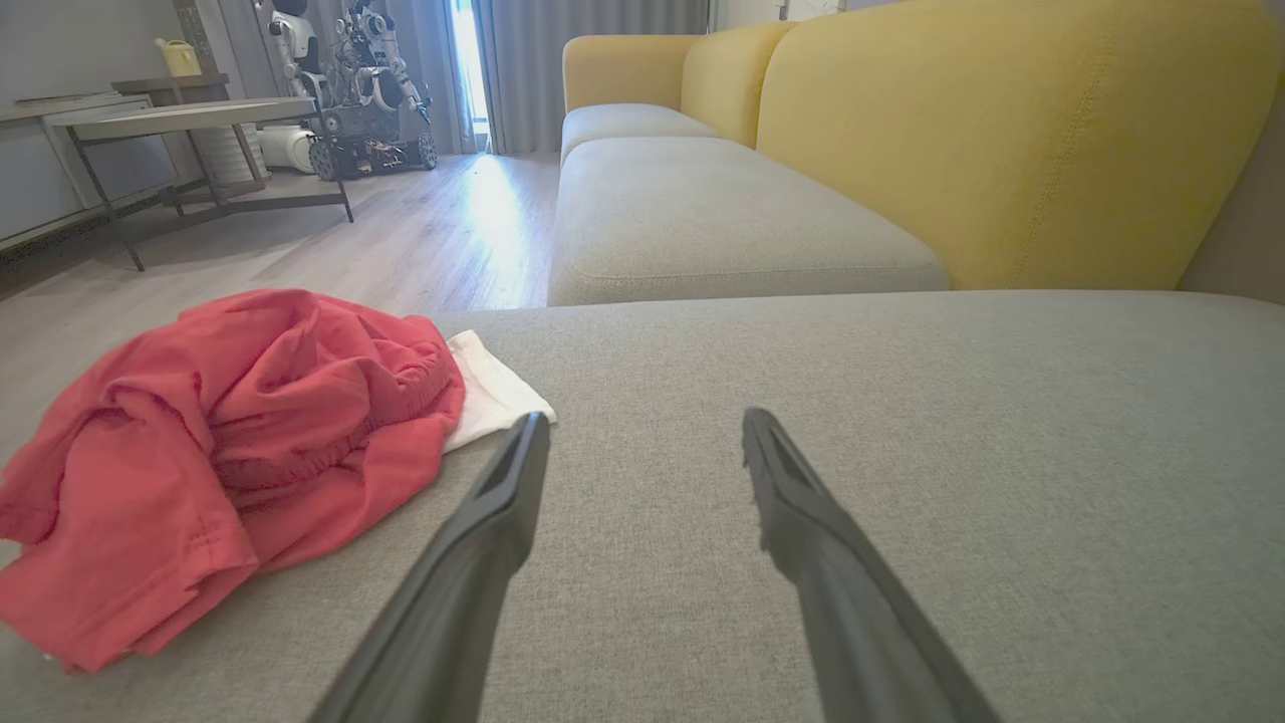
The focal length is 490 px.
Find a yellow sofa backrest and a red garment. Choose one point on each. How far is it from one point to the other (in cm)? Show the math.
Yellow sofa backrest: at (1037, 127), depth ≈ 57.4 cm
Red garment: at (243, 435), depth ≈ 20.6 cm
Gap in the image plane ≈ 73.5 cm
Depth gap = 57.4 − 20.6 = 36.8 cm
Total distance = √(gap in the image plane² + depth gap²) = √(73.5² + 36.8²) = 82.2 cm
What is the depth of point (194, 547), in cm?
18.1
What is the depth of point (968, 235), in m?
0.69
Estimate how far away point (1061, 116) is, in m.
0.55
